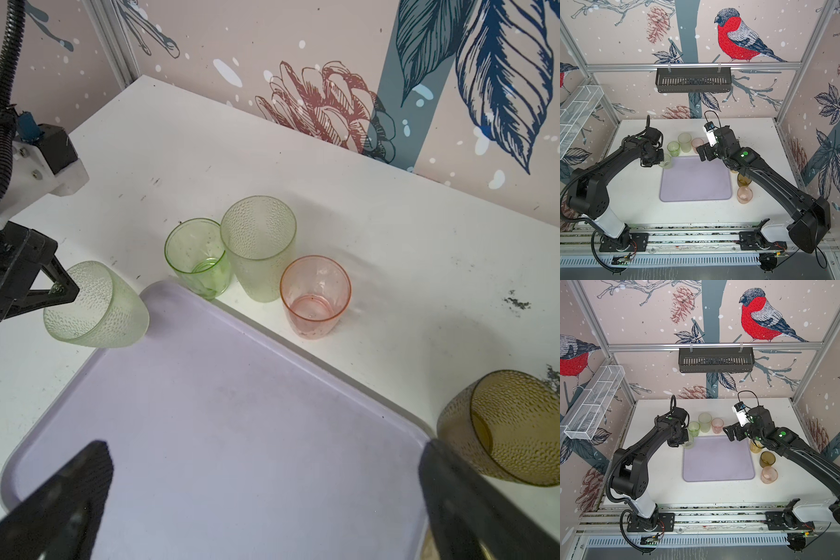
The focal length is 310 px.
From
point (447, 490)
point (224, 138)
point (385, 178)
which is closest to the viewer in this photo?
point (447, 490)

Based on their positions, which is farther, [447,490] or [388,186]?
[388,186]

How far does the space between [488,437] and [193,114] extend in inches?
25.28

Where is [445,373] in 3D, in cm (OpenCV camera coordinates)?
(18.5, 9.7, 36.3)

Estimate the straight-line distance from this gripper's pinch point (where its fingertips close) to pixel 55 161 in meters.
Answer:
0.268

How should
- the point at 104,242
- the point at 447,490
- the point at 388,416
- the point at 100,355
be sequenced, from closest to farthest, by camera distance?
the point at 447,490
the point at 388,416
the point at 100,355
the point at 104,242

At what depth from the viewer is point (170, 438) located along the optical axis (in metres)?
0.334

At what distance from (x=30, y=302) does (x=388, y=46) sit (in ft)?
1.632

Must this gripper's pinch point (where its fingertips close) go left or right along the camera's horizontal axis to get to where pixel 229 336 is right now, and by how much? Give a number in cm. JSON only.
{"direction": "left", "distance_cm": 5.7}

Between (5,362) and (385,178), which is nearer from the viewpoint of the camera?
(5,362)

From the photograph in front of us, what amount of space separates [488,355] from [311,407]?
212mm

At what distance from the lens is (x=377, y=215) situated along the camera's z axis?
46.8 centimetres

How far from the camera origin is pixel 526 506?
306mm

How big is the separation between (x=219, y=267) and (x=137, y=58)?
0.582 m

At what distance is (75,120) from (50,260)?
1.876 ft

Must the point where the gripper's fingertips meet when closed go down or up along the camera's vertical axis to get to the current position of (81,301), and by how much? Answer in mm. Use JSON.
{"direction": "up", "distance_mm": 29}

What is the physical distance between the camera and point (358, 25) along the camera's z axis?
1.375 feet

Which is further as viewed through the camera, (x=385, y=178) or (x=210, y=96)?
(x=210, y=96)

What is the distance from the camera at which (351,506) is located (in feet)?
1.000

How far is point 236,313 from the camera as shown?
403 mm

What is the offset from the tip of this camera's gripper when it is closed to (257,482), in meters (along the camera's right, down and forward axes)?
(-0.018, 0.139, 0.220)

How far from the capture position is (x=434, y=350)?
37.5 cm

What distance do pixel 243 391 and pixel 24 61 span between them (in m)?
0.657

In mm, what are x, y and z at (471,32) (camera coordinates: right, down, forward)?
(220, -268, 368)

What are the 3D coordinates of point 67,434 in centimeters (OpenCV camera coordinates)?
(-23.3, 15.7, 33.6)

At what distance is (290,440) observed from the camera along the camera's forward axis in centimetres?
33.2

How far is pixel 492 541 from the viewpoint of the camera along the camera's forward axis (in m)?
0.069
